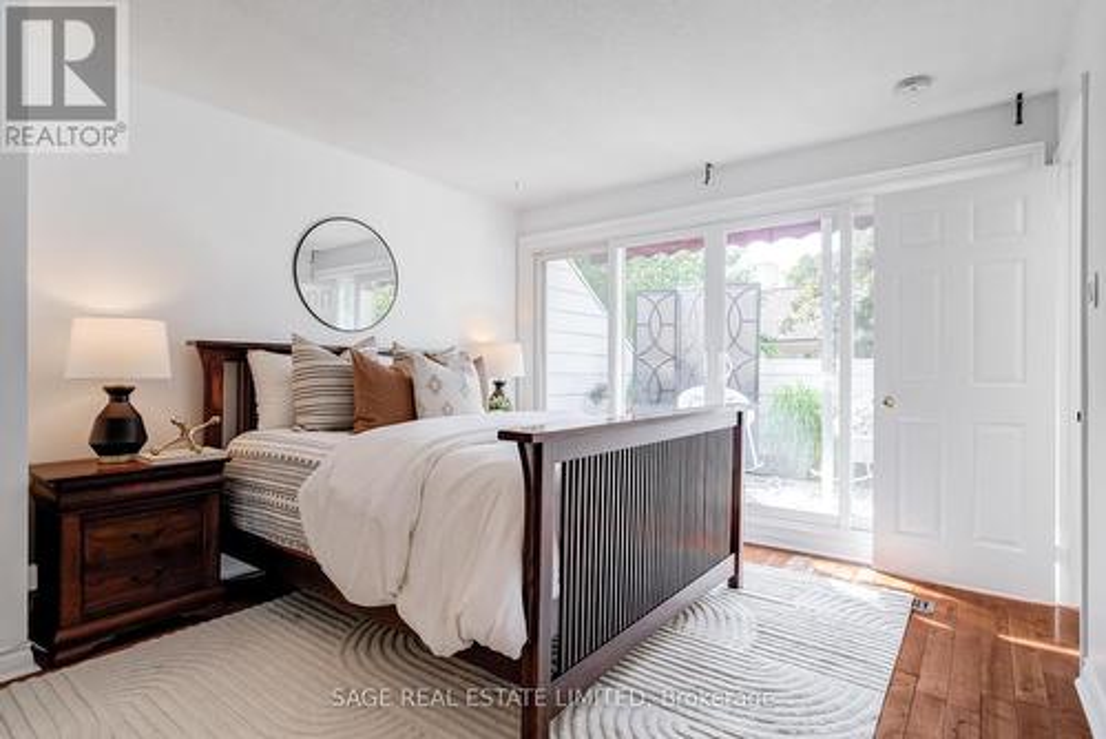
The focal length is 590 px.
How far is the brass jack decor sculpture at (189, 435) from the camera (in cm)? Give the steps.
Edges: (149, 454), (220, 417)
Physical span ≈ 36.3 cm
Apparent span = √((220 − 149)² + (454 − 417)²) = 80 px
Depth = focal length × physical span ÷ apparent span = 590 × 36.3 ÷ 80 = 267.7 cm
